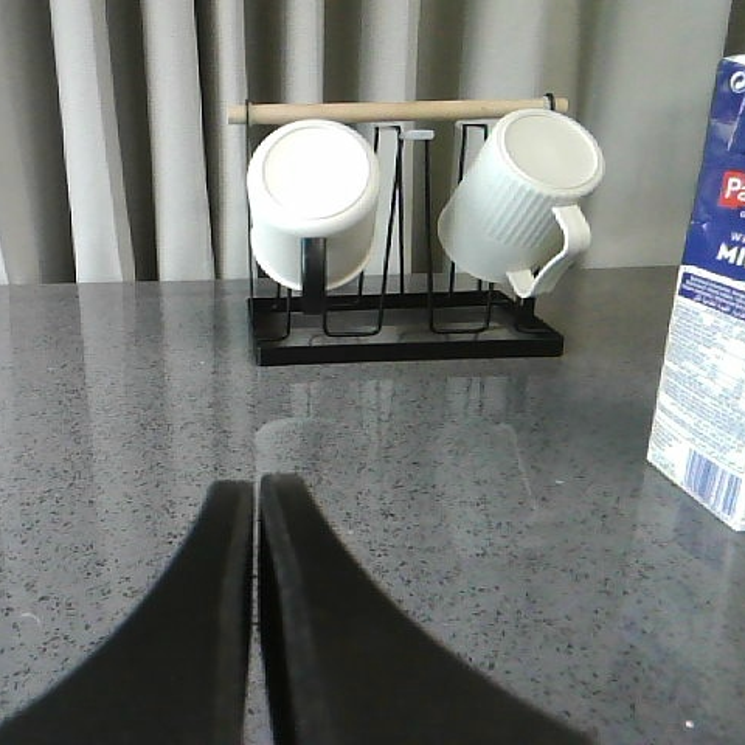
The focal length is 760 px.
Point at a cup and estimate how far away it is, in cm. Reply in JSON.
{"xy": [537, 163], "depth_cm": 48.6}
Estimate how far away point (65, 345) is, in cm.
59.0
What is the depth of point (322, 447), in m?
0.426
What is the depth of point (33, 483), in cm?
39.4
